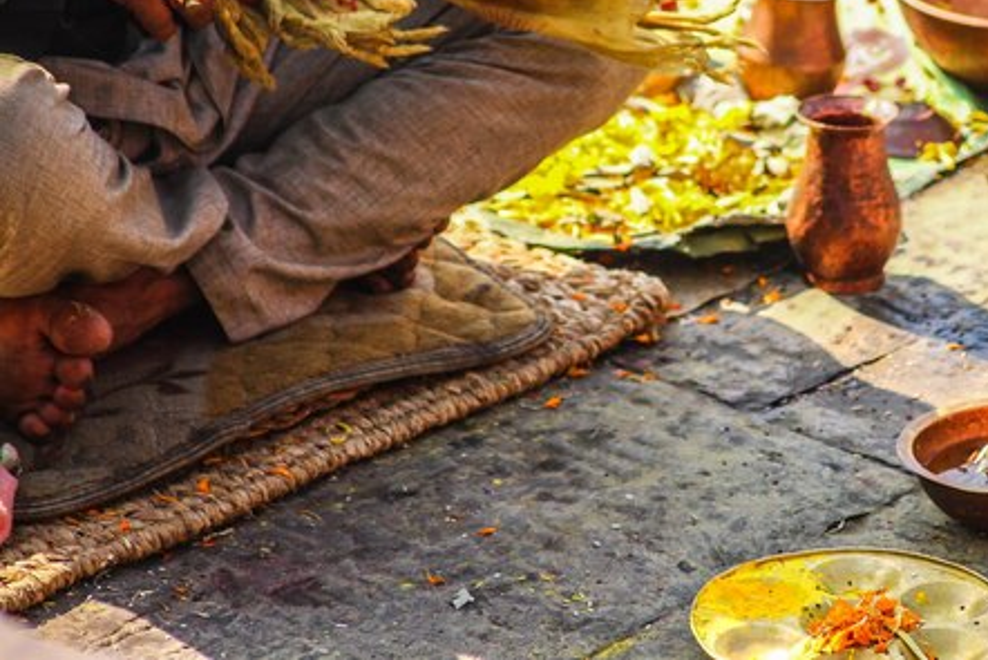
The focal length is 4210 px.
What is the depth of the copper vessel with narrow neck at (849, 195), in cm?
840.6
